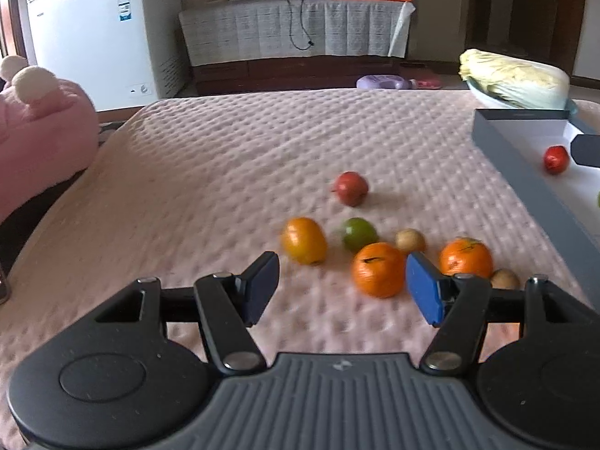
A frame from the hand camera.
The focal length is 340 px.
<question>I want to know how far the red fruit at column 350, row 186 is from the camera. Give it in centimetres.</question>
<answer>Depth: 30.8 cm.</answer>
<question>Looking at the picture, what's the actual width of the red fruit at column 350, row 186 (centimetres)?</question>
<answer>3.1 cm wide.</answer>
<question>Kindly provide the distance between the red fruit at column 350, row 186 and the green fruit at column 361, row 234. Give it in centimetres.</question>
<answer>Best guess: 5.8 cm.</answer>
